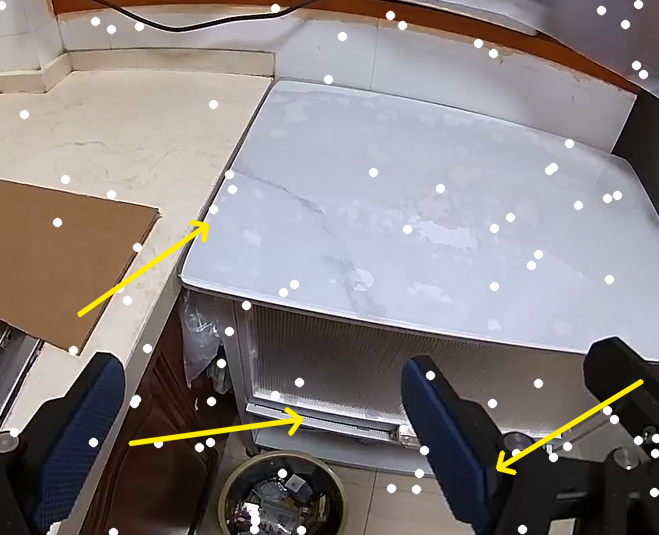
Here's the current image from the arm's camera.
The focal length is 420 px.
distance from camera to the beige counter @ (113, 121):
0.494 meters
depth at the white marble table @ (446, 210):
0.449 meters
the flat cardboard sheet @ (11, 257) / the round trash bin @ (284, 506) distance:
0.743 meters
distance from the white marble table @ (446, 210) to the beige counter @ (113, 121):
0.447 meters
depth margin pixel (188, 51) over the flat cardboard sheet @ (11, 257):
0.260 meters
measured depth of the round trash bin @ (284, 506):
0.792 meters
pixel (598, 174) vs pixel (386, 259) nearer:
pixel (386, 259)
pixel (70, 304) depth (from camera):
0.291 meters
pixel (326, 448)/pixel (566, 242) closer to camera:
pixel (566, 242)
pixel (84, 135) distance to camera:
0.469 meters
